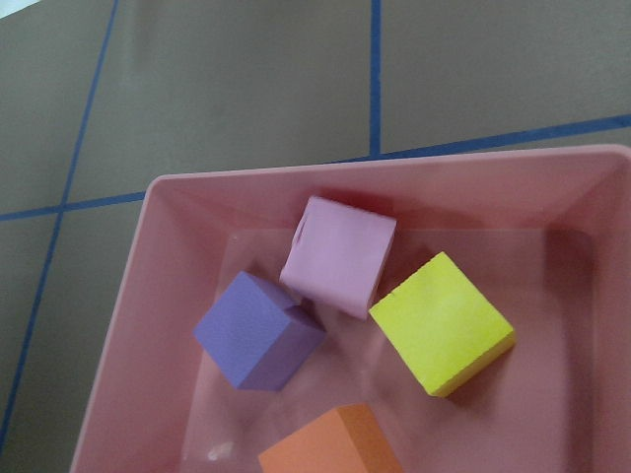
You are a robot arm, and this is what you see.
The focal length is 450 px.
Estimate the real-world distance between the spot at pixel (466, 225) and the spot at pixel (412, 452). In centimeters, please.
16.2

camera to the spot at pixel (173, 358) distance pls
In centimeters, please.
36.4

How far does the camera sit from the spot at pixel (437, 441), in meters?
0.301

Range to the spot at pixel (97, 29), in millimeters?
593

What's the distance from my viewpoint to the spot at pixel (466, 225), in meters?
0.331

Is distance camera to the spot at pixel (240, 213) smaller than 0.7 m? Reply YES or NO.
YES

